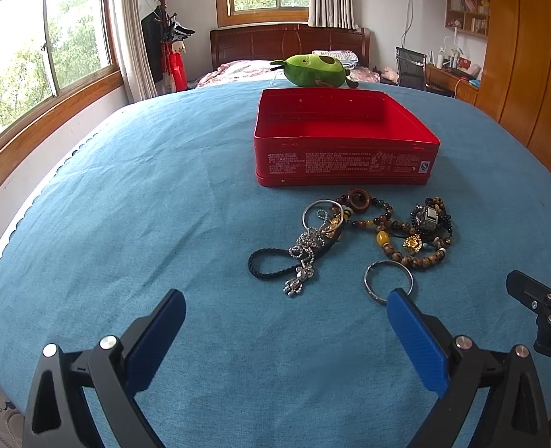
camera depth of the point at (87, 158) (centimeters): 45
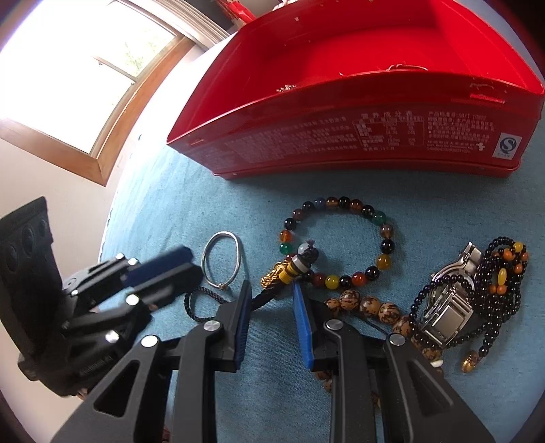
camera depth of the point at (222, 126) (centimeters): 11
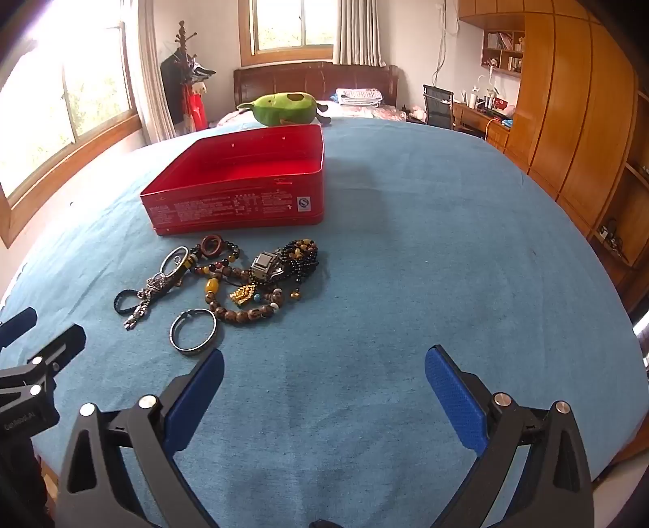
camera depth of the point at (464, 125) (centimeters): 183
